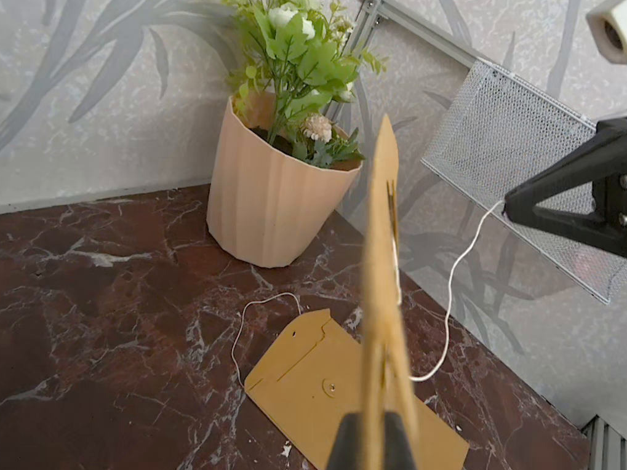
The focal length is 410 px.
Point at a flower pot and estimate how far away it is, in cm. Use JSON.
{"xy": [274, 197], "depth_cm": 52.6}
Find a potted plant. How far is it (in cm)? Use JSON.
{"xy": [295, 64], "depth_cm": 54.8}
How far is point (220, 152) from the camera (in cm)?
55.1
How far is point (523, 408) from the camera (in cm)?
63.6
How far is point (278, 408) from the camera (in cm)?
44.2
